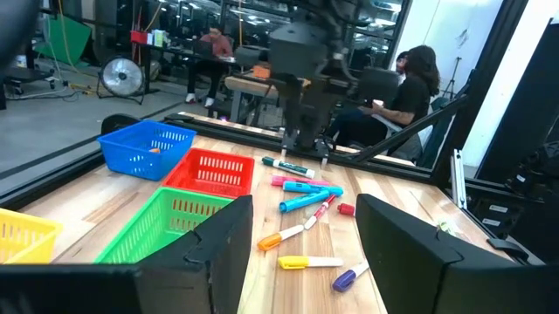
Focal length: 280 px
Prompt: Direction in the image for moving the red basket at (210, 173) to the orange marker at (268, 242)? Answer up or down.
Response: down

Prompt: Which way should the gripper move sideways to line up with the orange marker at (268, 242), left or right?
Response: left

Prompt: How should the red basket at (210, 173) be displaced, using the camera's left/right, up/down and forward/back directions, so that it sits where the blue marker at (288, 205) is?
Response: 13.9 centimetres to the right, 5.1 centimetres down, 4.3 centimetres back

